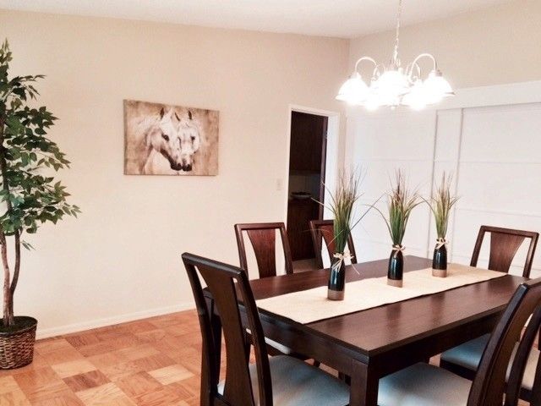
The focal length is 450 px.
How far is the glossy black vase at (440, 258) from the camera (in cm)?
246.9
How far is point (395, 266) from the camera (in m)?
2.20
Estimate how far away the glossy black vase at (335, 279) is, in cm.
190.2
